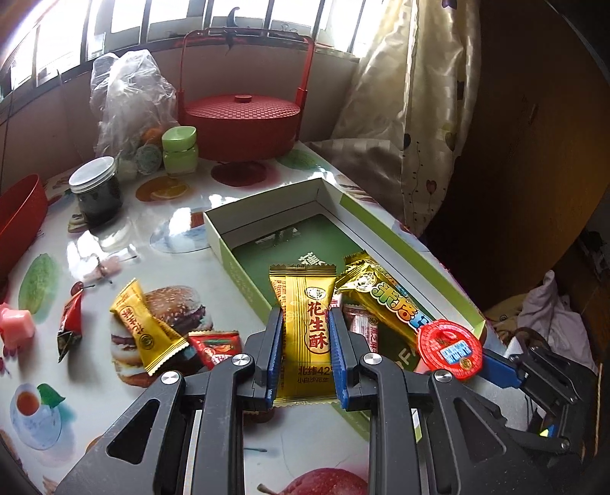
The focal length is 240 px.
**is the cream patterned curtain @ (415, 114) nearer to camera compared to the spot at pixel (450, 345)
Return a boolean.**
False

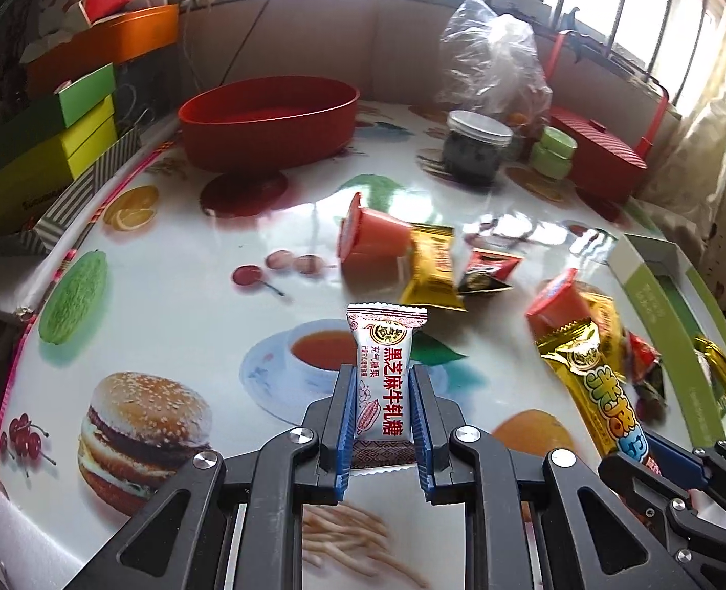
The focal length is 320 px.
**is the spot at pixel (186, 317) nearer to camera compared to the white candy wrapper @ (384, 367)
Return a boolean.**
False

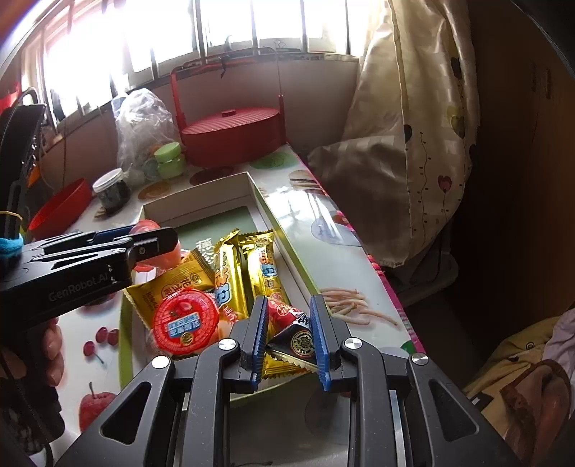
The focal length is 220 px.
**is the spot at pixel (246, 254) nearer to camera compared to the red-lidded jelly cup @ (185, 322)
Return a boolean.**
False

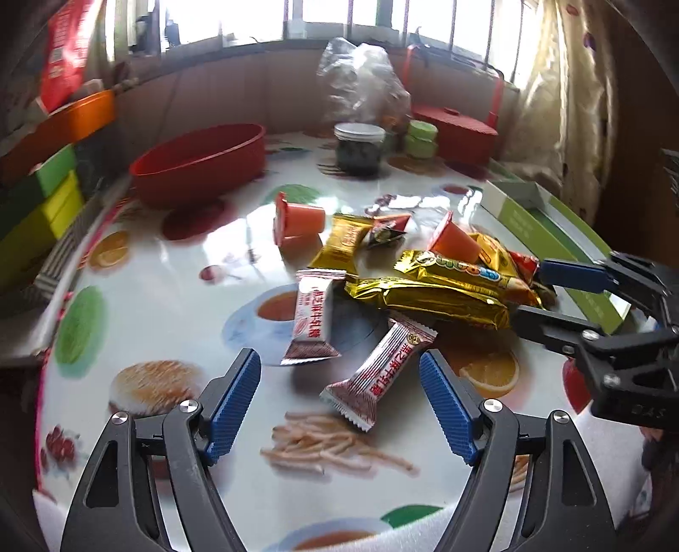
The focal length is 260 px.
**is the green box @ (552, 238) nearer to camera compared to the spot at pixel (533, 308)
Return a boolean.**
False

